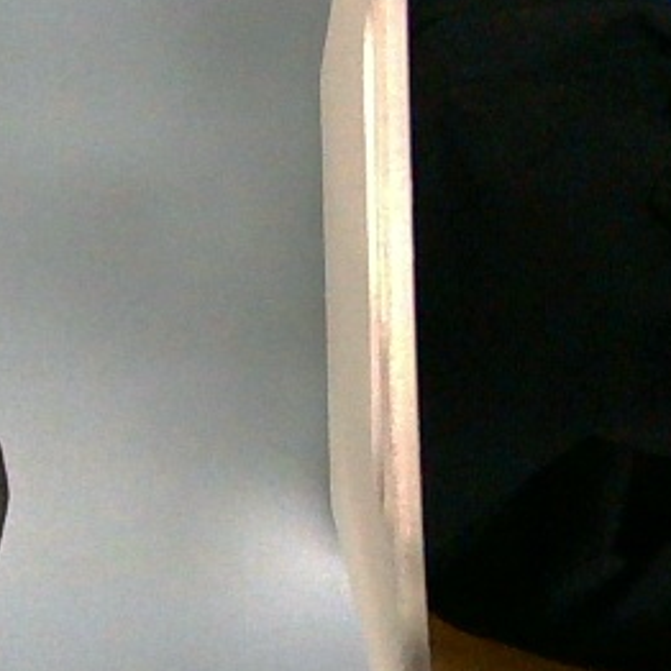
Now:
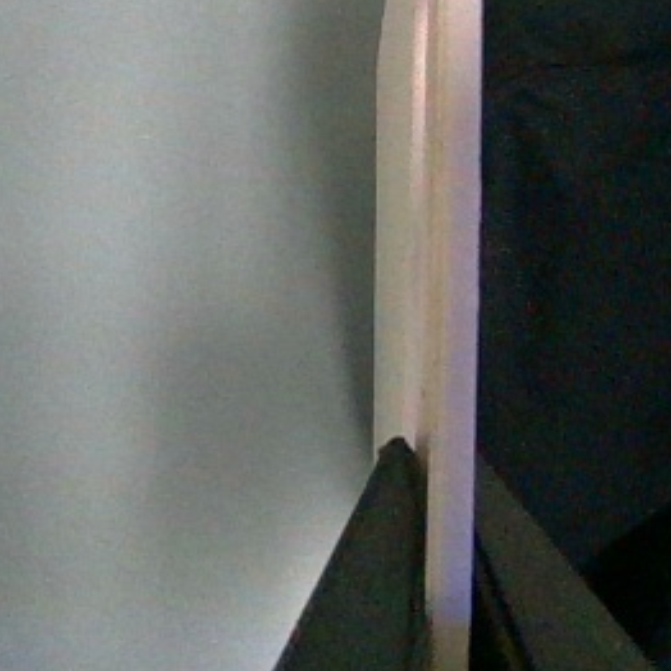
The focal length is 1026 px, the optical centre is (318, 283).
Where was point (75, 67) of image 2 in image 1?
out of view
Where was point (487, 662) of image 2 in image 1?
on the gripper
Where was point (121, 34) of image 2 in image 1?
out of view
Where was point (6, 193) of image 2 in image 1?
out of view
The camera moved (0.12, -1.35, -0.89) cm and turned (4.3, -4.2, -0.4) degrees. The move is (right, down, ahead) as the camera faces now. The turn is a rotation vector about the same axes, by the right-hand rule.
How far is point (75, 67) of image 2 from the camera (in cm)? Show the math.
In image 1: out of view, so can't triangulate
Depth by eye ~ 36.6 cm
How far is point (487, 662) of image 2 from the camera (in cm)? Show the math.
In image 1: it moves with the camera, so can't triangulate
Depth by eye ~ 7.6 cm
